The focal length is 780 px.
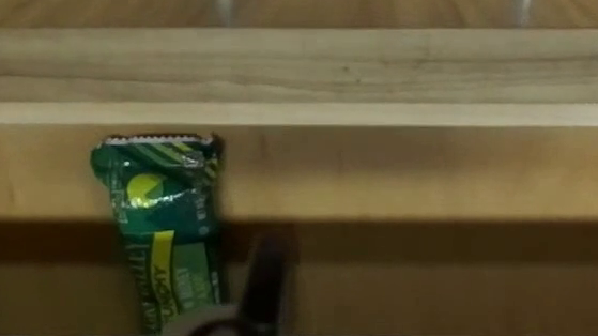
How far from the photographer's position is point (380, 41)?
200 mm

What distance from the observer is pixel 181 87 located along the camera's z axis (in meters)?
0.209

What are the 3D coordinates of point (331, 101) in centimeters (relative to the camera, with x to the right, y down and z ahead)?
(0.9, -1.7, 20.5)

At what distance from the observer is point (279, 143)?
316 mm

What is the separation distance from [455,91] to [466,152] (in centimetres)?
11.4

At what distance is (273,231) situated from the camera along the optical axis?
0.331 meters

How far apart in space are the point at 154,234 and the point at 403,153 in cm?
10.5

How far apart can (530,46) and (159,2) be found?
10.5 centimetres

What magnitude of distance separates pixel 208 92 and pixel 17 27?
0.052 m

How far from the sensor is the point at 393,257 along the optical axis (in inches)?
12.96

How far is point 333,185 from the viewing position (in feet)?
1.051

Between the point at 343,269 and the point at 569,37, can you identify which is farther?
the point at 343,269

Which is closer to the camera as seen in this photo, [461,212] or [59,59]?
[59,59]

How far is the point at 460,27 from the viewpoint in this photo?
20.0 centimetres

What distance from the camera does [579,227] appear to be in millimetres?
319

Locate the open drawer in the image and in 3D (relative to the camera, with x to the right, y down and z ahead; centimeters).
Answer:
(362,64), at (1.6, -2.7, 20.2)

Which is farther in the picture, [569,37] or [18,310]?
[18,310]

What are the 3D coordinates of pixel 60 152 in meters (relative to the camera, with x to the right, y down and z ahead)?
(-0.095, -0.006, 0.322)
